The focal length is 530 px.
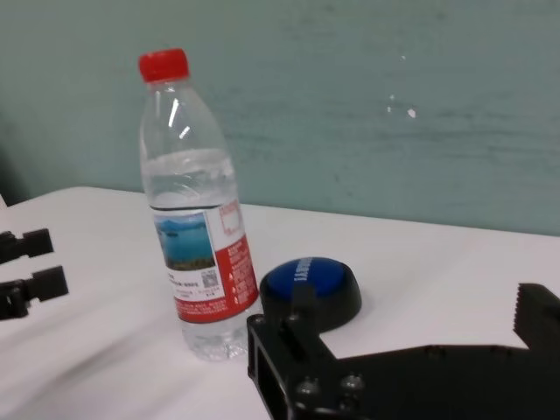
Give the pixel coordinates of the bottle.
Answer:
(197, 227)

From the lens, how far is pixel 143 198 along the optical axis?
87.5cm

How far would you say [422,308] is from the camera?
1.403ft

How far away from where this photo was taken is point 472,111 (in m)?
0.519

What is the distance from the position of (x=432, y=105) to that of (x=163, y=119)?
0.304m

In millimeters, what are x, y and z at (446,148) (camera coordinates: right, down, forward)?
(164, -71, 549)

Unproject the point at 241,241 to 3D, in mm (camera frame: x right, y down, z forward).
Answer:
(-33, 18, 382)

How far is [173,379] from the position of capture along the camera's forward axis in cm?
38.5

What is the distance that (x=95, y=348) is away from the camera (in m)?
0.445

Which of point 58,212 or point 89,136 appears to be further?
point 89,136

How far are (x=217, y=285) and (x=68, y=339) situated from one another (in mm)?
181

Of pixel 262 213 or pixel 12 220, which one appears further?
pixel 12 220

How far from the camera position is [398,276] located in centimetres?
48.4

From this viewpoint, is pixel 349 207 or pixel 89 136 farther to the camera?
pixel 89 136

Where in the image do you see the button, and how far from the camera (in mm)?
[328,277], 421 mm

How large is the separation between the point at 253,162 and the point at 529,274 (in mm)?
394

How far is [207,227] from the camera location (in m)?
0.359

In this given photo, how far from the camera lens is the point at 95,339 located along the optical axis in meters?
0.458

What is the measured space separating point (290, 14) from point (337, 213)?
24.1cm
